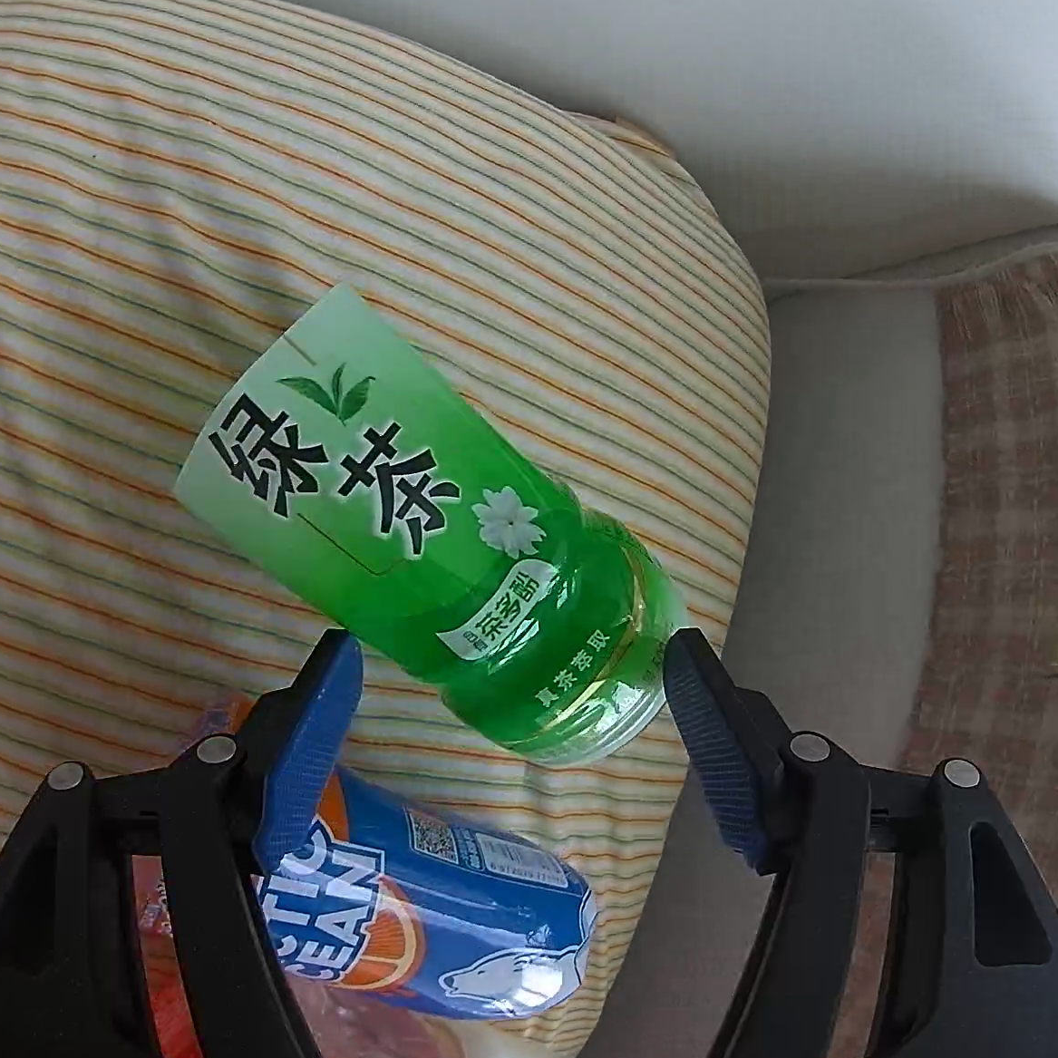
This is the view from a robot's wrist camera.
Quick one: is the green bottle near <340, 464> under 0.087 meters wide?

yes

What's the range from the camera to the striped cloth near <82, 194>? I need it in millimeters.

Around 108 millimeters.

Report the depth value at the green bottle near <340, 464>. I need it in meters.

The green bottle near <340, 464> sits about 0.099 meters away.

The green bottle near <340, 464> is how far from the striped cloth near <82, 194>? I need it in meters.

I'd say 0.124 meters.

